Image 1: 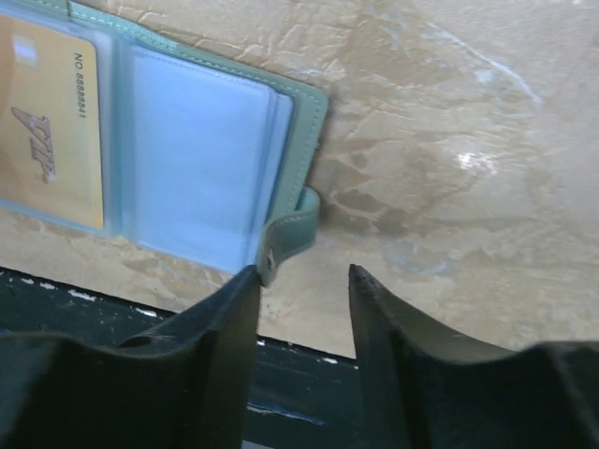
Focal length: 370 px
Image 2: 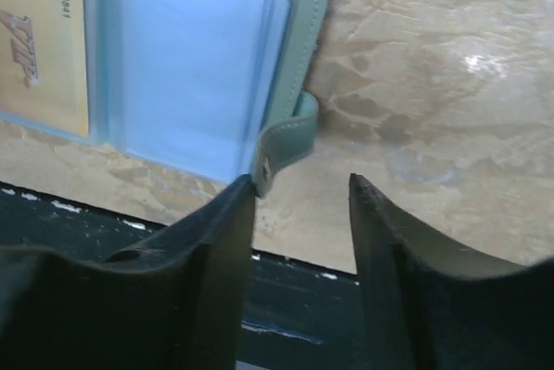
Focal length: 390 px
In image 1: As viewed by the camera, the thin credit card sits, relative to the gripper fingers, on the left.
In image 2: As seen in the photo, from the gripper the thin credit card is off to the left.
